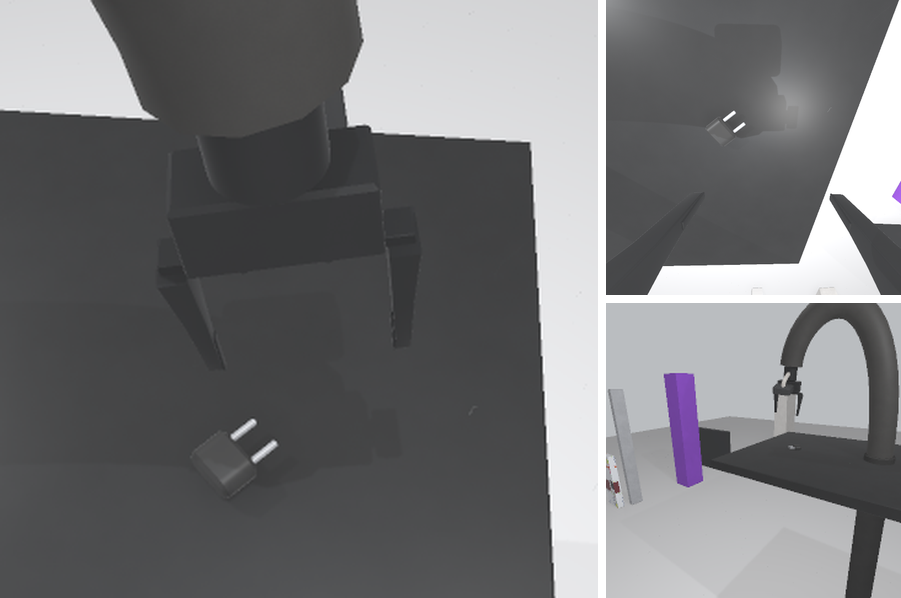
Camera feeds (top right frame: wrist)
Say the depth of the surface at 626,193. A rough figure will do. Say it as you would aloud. two hundred fifty-eight millimetres
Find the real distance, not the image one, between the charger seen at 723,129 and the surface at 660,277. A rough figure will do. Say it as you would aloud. one thousand eight hundred twenty-seven millimetres
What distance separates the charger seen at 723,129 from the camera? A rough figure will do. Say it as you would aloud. two hundred two millimetres
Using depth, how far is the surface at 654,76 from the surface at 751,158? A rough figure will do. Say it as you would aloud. one hundred fifty-six millimetres
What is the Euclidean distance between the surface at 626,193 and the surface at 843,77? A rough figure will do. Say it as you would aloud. three hundred fifty-four millimetres
